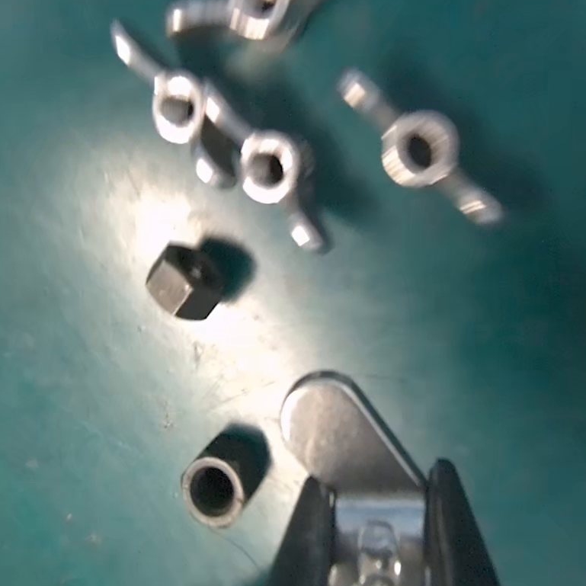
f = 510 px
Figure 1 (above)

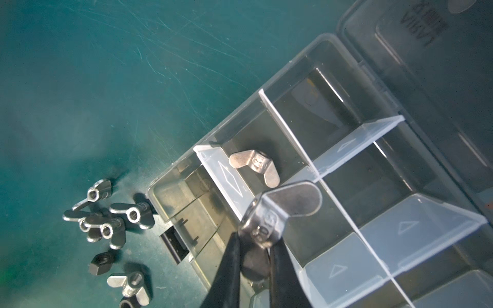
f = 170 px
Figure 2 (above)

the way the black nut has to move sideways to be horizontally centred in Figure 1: right.
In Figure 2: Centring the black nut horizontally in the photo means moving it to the right.
